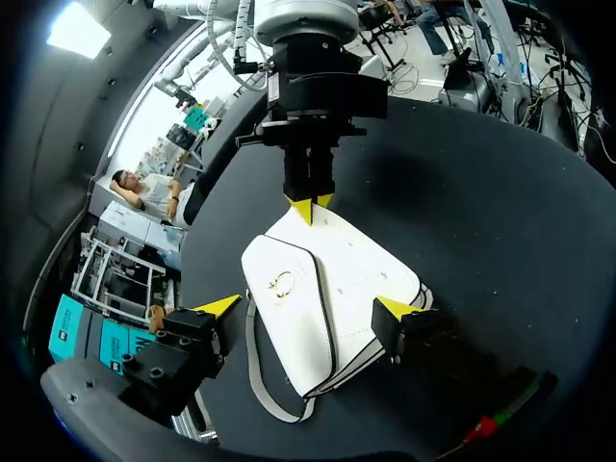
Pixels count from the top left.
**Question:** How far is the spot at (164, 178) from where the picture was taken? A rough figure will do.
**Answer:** 1406 mm

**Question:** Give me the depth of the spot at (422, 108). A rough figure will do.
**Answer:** 220 mm

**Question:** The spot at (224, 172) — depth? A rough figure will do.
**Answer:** 678 mm

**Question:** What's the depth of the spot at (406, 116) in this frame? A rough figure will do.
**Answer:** 234 mm

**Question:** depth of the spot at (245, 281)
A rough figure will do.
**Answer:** 320 mm

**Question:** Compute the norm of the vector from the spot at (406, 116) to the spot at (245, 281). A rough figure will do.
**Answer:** 357 mm

